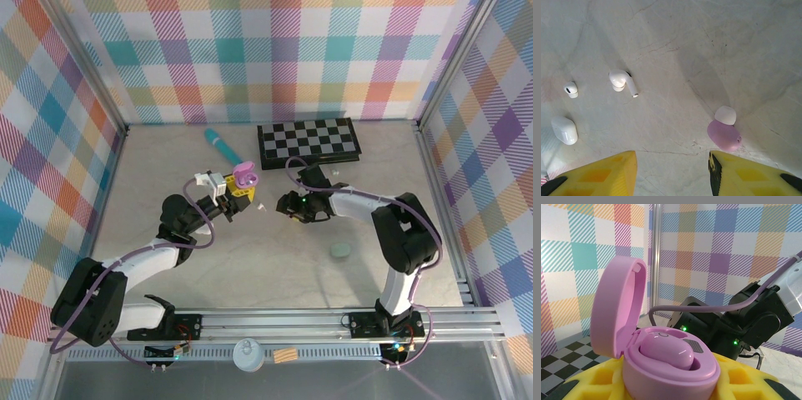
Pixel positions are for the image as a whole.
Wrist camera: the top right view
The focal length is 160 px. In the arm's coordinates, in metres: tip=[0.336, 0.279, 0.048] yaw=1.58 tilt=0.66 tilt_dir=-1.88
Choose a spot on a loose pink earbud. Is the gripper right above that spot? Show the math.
Loose pink earbud: pixel (724, 135)
Going straight down, the gripper lands at: (699, 135)
Offset right in the picture ≈ 0.022 m
Offset up in the picture ≈ 0.013 m
Picture right, in the arm's axes = (cos(yaw), sin(yaw)) = (cos(1.58), sin(1.58)) = (-0.009, 1.000)
Picture up, in the arm's axes = (-sin(yaw), cos(yaw)) = (-1.000, -0.009)
Move = offset right · picture right + offset up · picture up = 0.022 · (-0.009, 1.000) + 0.013 · (-1.000, -0.009) = (-0.013, 0.022) m
Goal = tip + move = (0.336, 0.279) + (-0.013, 0.022) = (0.323, 0.301) m
Length of the move = √((-0.013)² + 0.022²) = 0.026 m
Lined up (within 0.02 m)? 0.026 ≥ 0.02, so no
